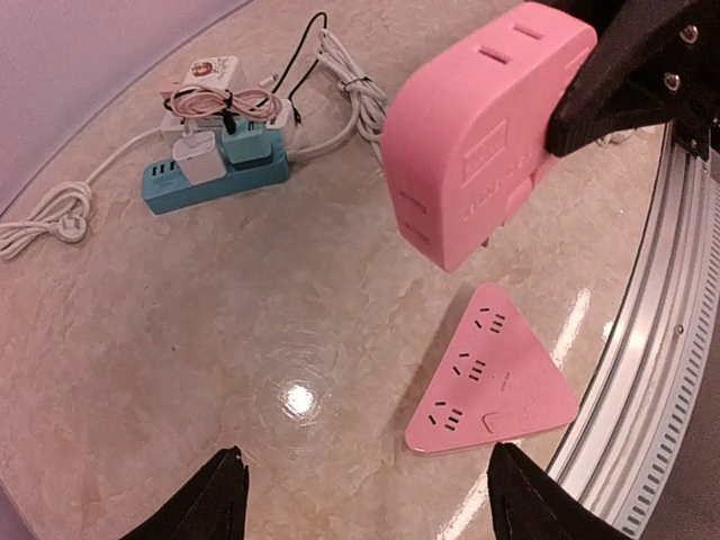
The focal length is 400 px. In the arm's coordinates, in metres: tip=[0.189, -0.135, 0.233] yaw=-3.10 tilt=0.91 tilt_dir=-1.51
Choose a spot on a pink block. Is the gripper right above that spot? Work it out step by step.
Pink block: pixel (466, 158)
Spot straight below the gripper: (372, 455)
Error right in the image: about 0.020 m
Error up in the image: about 0.051 m
Image right, in the arm's axes = (cos(yaw), sin(yaw)) = (cos(-3.10), sin(-3.10)) = (-0.999, -0.042)
Image up, in the arm's axes = (-sin(yaw), cos(yaw)) = (0.042, -0.999)
Move = error right * image right + error up * image up = 0.020 * (-0.999, -0.042) + 0.051 * (0.042, -0.999) = (-0.018, -0.052) m
New position = tip + move = (0.189, -0.135) + (-0.018, -0.052) = (0.171, -0.187) m
Distance to move = sqrt((-0.018)^2 + (-0.052)^2) = 0.055 m
Lined up (within 0.02 m)? 0.055 >= 0.02, so no
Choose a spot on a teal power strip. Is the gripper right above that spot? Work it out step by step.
Teal power strip: pixel (169, 191)
Spot straight below the gripper: (372, 455)
Error right in the image: about -0.197 m
Error up in the image: about 0.240 m
Image right, in the arm's axes = (cos(yaw), sin(yaw)) = (cos(-3.10), sin(-3.10)) = (-0.999, -0.042)
Image up, in the arm's axes = (-sin(yaw), cos(yaw)) = (0.042, -0.999)
Move = error right * image right + error up * image up = -0.197 * (-0.999, -0.042) + 0.240 * (0.042, -0.999) = (0.207, -0.231) m
New position = tip + move = (0.189, -0.135) + (0.207, -0.231) = (0.396, -0.366) m
Distance to move = sqrt(0.207^2 + (-0.231)^2) = 0.310 m
Lined up (within 0.02 m)? 0.310 >= 0.02, so no
